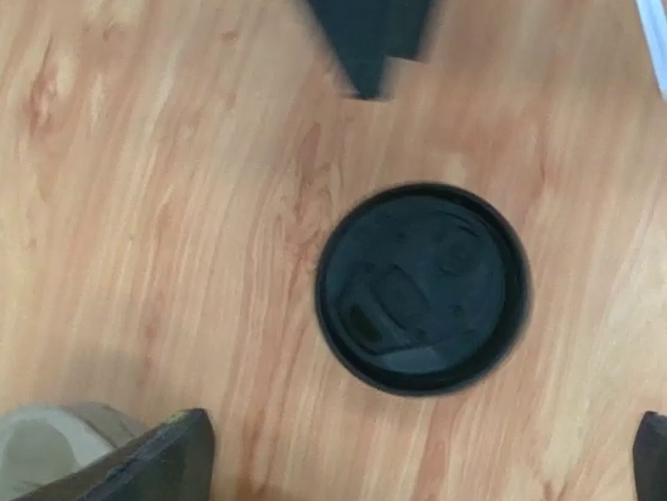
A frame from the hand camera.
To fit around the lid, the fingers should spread 0.085 metres.
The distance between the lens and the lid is 0.311 metres.
